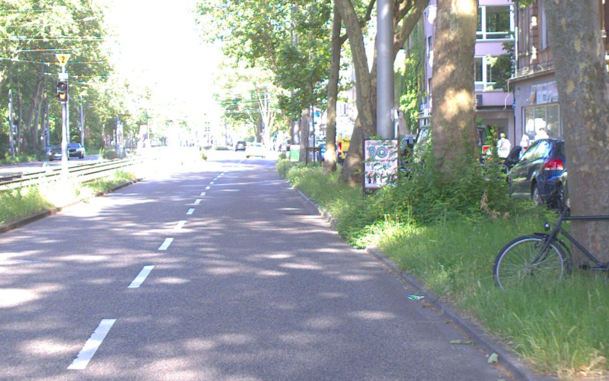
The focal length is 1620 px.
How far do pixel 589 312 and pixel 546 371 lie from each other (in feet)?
6.85

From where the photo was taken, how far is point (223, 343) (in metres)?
12.3

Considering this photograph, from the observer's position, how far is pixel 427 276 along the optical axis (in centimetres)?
1696

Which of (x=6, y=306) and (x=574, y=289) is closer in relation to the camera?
(x=574, y=289)

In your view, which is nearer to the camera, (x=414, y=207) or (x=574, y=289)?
(x=574, y=289)

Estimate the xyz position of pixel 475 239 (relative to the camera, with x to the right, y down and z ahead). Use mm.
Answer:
(2032, 584, 19313)

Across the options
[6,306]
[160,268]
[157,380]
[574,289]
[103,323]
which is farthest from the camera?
[160,268]

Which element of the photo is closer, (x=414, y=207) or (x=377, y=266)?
(x=377, y=266)

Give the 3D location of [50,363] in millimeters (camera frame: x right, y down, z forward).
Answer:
(-1776, 1201, 11280)

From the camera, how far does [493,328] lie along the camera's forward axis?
12.4 meters

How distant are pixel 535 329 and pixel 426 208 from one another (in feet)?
39.1

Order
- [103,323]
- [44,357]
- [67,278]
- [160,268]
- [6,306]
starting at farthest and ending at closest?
[160,268] → [67,278] → [6,306] → [103,323] → [44,357]

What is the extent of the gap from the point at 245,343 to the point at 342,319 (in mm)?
1924

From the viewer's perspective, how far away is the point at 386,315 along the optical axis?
14395 millimetres

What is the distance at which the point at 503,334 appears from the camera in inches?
470

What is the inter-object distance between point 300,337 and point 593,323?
2.48m

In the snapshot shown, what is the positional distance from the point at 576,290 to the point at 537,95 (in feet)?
206

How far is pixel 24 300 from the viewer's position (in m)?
15.7

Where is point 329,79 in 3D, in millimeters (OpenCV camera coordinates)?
(1053, -4692, 68858)

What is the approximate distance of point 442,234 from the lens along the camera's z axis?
19787 mm

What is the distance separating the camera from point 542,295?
13.0 metres

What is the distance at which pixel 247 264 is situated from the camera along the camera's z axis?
2026cm

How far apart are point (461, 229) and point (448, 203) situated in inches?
87.5
